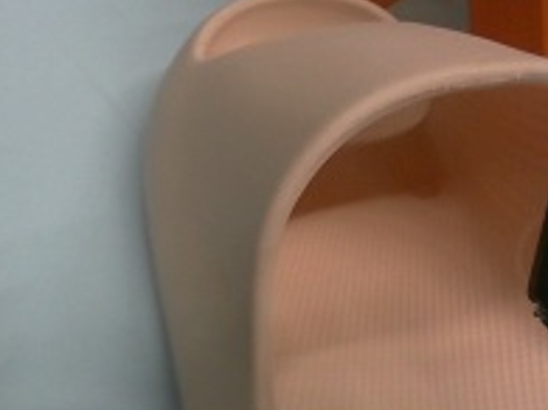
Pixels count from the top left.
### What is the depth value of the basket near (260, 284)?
Not in the image

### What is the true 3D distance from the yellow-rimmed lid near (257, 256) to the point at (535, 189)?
Yellow-rimmed lid not found

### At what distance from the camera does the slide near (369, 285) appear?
0.181 m

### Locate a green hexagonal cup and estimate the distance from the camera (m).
Green hexagonal cup not found

